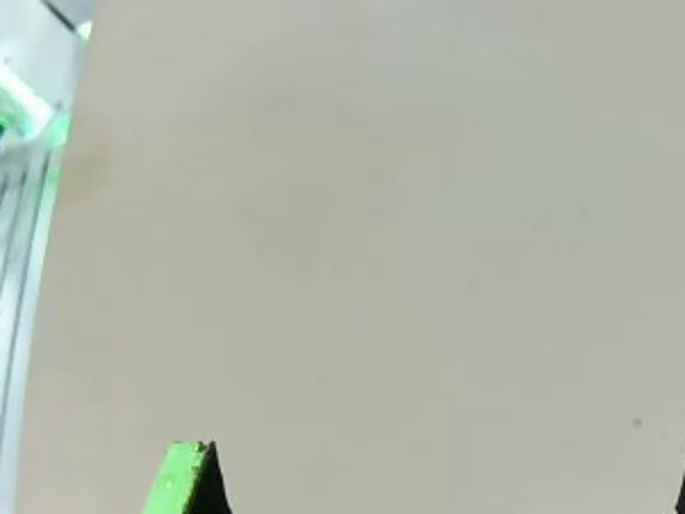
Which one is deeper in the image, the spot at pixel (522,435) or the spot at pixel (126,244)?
The spot at pixel (126,244)

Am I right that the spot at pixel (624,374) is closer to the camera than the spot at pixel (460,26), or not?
Yep

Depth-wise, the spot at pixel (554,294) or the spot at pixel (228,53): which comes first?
The spot at pixel (554,294)

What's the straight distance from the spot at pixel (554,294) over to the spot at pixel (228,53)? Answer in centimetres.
Around 30.3cm

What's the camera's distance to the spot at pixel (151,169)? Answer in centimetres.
Around 48.4cm

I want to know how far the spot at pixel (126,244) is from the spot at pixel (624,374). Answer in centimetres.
Around 28.3cm

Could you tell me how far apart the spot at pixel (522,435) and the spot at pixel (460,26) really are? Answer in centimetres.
Around 24.6cm

